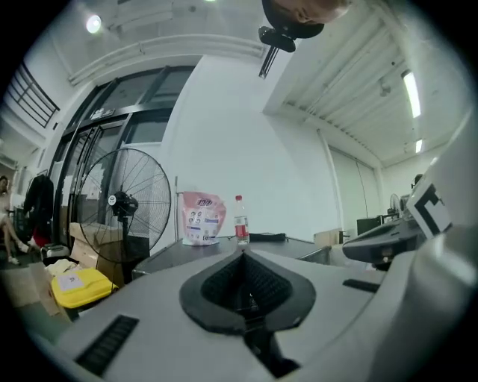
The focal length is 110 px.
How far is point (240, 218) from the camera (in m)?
0.501
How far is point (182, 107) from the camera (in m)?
1.107
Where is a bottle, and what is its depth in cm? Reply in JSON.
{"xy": [241, 226], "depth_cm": 49.4}
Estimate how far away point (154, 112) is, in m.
1.292
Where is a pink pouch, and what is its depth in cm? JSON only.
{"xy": [203, 210], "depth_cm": 52.0}
